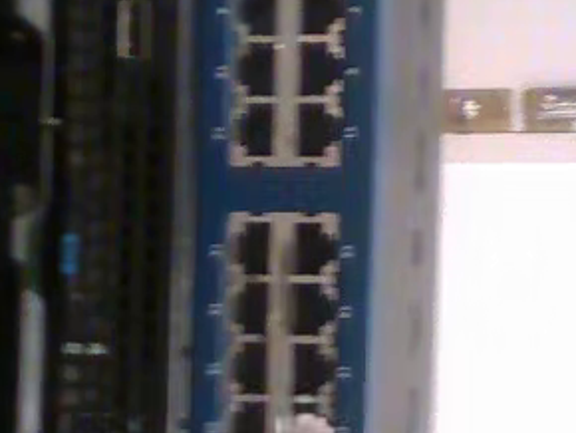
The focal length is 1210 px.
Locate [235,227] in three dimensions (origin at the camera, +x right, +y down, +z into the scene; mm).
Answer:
(-13, 3, 290)

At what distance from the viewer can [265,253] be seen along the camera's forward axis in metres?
0.289

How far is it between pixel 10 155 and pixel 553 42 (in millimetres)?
3169

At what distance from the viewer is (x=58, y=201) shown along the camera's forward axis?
28.6cm

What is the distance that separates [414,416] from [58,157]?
0.168 m

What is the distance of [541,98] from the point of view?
3.320 meters

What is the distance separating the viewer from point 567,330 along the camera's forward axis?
2.921 m

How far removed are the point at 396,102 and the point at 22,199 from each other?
0.101 metres

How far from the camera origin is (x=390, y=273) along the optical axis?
1.031ft

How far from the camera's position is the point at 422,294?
0.409 meters

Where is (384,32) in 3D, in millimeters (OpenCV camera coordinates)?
(23, -44, 295)

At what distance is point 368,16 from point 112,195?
0.240 ft

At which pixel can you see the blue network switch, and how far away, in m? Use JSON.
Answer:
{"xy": [296, 221], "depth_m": 0.288}

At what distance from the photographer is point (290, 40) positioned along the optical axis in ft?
0.956

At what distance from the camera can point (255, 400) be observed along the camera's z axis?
0.287m
